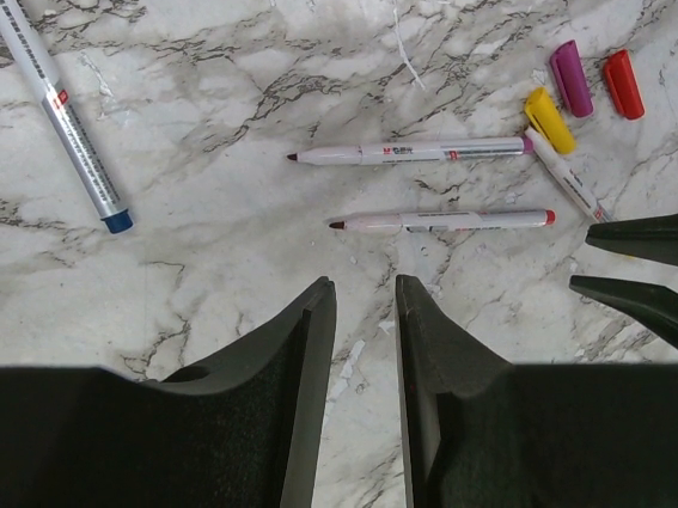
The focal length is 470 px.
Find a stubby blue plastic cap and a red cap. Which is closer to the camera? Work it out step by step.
Stubby blue plastic cap: at (121, 221), depth ≈ 18.2 cm
Red cap: at (620, 77), depth ≈ 26.9 cm
Depths: 18.2 < 26.9
Closer: stubby blue plastic cap
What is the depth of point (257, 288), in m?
0.22
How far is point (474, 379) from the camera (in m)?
0.07
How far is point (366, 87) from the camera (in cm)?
21.9
